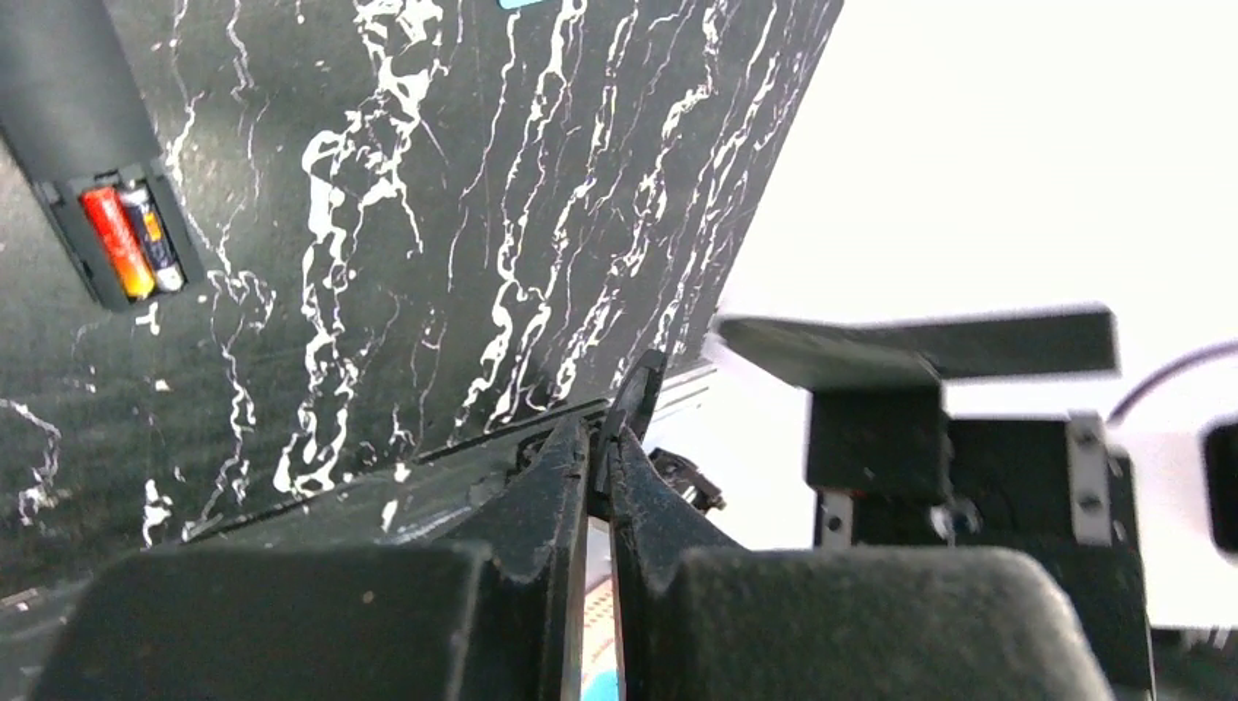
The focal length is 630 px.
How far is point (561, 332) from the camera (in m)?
0.513
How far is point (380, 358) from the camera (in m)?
0.369
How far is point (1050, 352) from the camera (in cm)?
19.4
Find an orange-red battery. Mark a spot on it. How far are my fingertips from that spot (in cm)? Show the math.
Where the fingertips would meet: pixel (597, 431), depth ≈ 14.9 cm
Orange-red battery: pixel (101, 200), depth ≈ 21.4 cm
Forward = object depth - fingertip depth = 21.4 - 14.9 = 6.5 cm
Right of the fingertips ≈ -17.2 cm
Down from the fingertips ≈ -7.1 cm
Straight-line distance = sqrt(forward^2 + right^2 + down^2) = sqrt(6.5^2 + (-17.2)^2 + (-7.1)^2) = 19.7 cm
